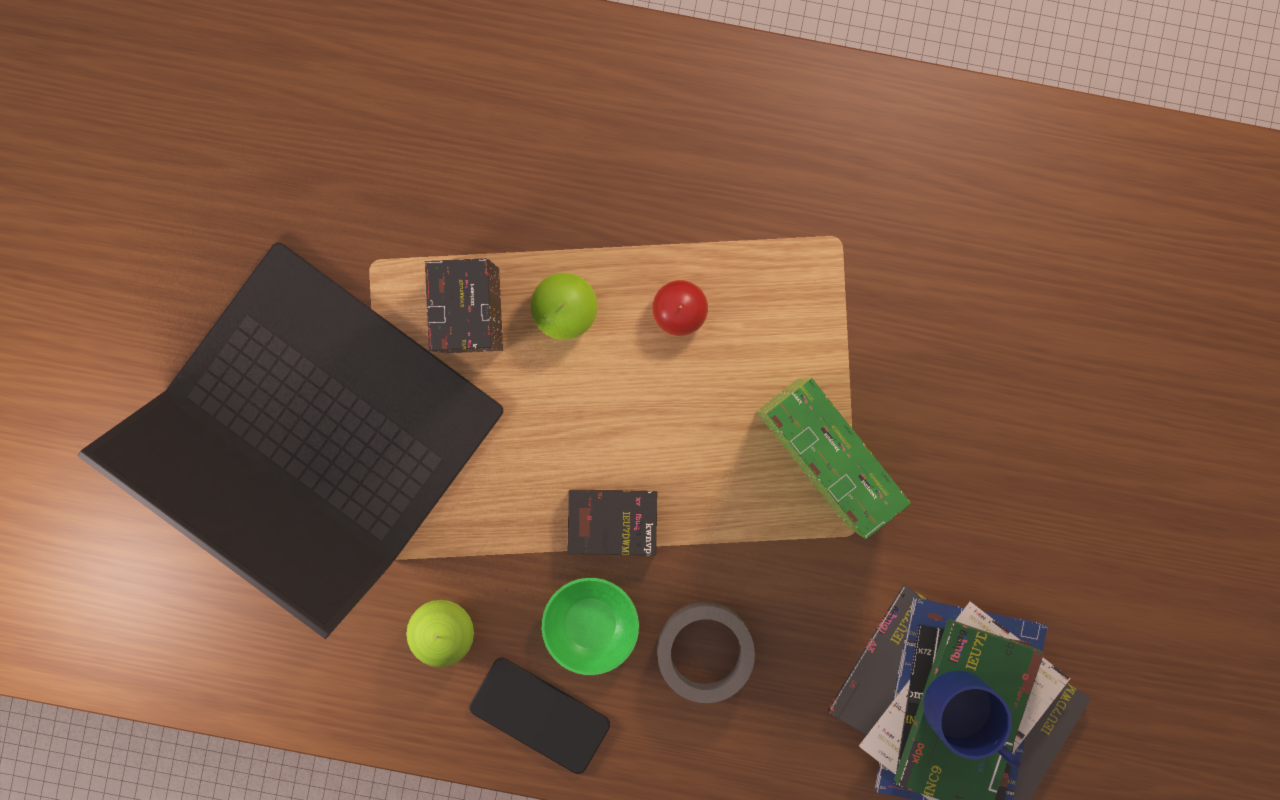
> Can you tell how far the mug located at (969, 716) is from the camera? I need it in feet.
It's 7 feet away.
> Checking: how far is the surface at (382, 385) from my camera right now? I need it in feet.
I'd say 7 feet.
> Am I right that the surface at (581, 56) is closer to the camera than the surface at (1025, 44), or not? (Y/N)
Y.
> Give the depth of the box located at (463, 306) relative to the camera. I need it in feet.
Estimated at 7 feet.
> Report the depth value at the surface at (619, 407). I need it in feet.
7 feet, roughly.
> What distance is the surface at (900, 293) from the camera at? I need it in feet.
About 7 feet from the camera.
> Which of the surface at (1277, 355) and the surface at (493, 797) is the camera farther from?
Looks like the surface at (493, 797).
